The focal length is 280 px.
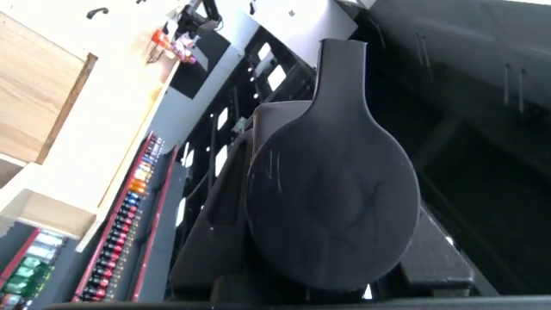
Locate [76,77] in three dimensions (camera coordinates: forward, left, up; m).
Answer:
(0.528, 0.376, 0.142)

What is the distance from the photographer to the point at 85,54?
51.4 cm

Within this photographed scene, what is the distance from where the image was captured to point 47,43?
49.3 cm

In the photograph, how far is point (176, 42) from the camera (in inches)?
51.45

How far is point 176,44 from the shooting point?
51.32 inches

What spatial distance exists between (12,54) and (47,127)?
14.2cm

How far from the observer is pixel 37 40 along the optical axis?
488 millimetres

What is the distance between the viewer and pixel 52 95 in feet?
1.758

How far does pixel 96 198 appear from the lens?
0.695 meters

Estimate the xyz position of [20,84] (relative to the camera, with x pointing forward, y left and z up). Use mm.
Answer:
(516, 473, 124)

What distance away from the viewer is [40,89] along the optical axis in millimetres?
527

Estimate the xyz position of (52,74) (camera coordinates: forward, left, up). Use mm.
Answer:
(519, 415, 144)

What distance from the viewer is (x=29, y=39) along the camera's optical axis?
0.484m
